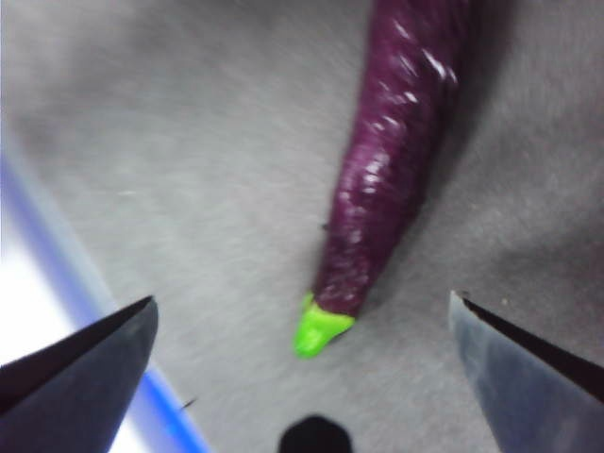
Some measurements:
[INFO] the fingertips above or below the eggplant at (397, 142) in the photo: Below.
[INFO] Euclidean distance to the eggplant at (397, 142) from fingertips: 7 centimeters.
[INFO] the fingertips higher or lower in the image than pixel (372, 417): Higher.
